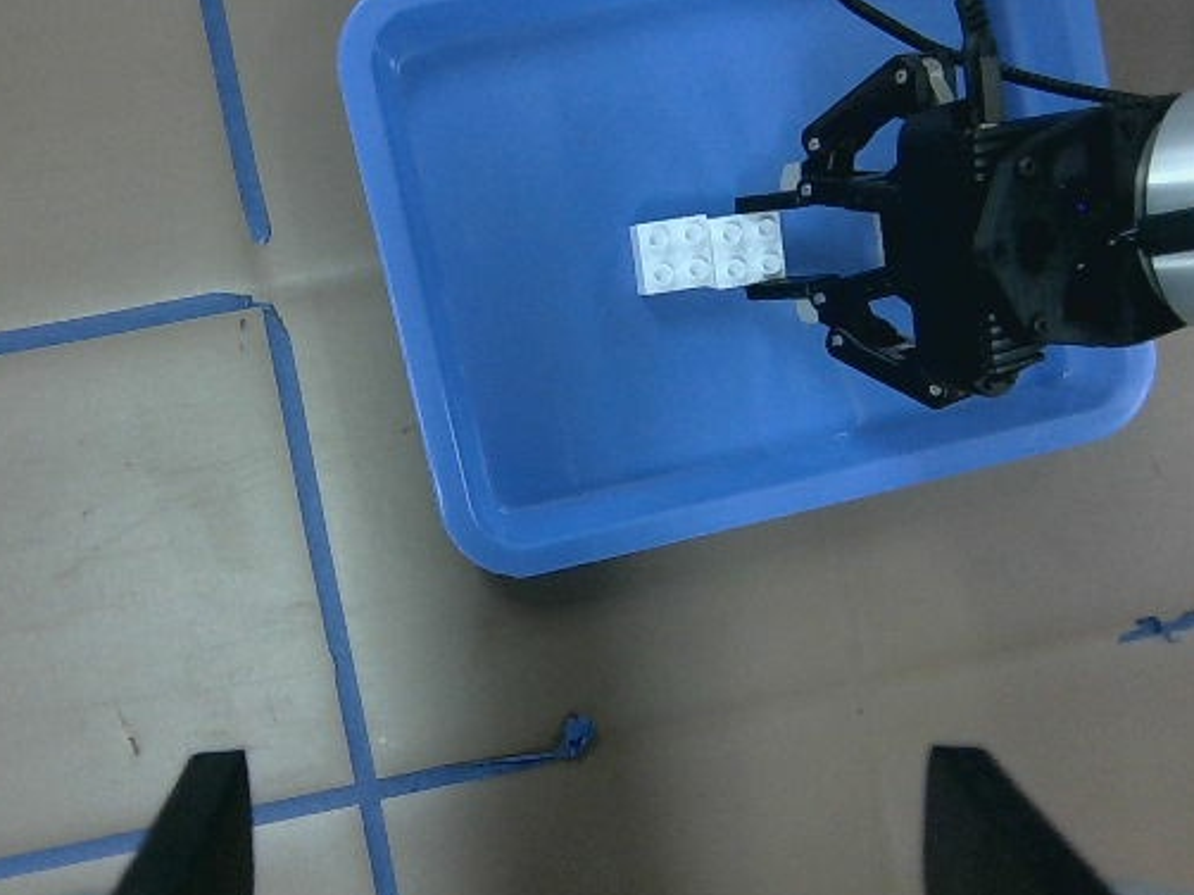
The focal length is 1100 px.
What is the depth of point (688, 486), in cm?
51.2
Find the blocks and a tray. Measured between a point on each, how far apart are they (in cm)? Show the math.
Blocks: at (707, 253), depth ≈ 49.7 cm
Tray: at (693, 524), depth ≈ 49.6 cm
Difference in the image plane ≈ 12.2 cm
Depth difference = 49.7 - 49.6 = 0.1 cm
Distance = √(difference in the image plane² + depth difference²) = √(12.2² + 0.1²) = 12.2 cm
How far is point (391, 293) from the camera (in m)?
0.478
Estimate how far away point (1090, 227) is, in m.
0.325
